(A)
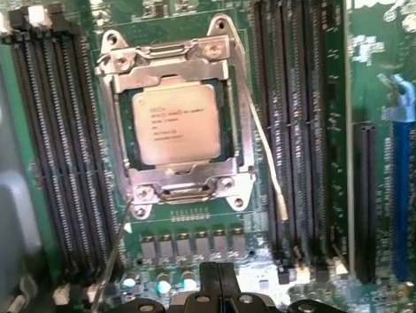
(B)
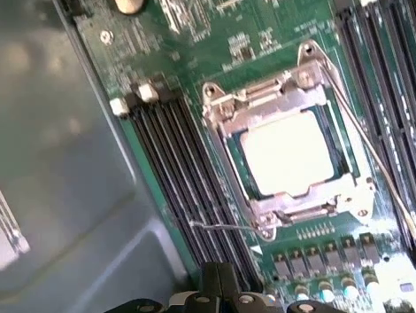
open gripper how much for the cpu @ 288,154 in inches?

1.7 inches

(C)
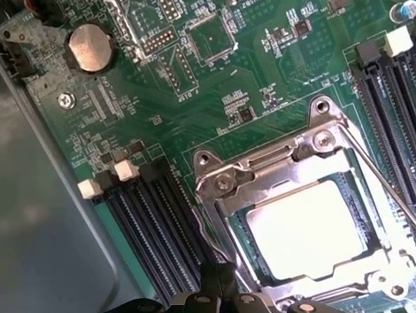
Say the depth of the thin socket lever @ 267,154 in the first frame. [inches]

7.3 inches

